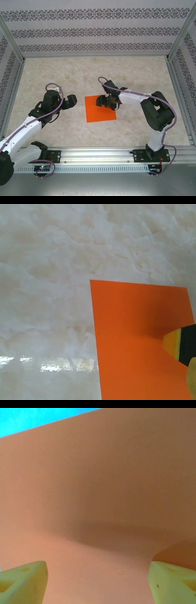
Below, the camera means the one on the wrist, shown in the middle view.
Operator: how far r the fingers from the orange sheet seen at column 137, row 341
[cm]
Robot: ~20 cm
